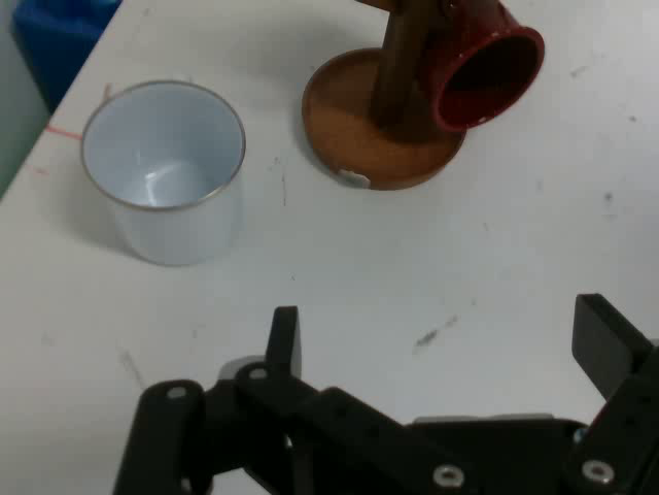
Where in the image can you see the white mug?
(166,170)

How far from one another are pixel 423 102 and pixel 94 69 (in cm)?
30.4

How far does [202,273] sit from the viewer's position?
1.613 feet

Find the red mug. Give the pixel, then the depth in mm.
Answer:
(484, 67), 521 mm

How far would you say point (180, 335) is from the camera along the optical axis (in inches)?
18.35

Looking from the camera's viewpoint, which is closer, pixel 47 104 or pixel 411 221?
pixel 411 221

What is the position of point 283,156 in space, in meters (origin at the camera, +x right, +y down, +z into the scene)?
(-0.041, -0.081, 0.554)

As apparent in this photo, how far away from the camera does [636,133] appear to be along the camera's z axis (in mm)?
614

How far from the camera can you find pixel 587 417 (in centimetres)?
47.3

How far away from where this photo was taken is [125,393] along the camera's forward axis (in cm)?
44.2

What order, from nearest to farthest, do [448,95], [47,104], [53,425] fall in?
[53,425] → [448,95] → [47,104]

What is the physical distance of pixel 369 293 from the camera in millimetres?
500

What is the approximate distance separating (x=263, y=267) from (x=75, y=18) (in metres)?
0.361

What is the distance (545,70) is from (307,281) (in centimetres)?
34.4

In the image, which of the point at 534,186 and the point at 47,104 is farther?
the point at 47,104

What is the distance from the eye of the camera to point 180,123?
1.565ft

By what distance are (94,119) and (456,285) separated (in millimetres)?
303

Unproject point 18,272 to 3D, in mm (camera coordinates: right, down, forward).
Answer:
(-236, 20, 475)

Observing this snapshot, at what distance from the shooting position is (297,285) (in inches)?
19.55
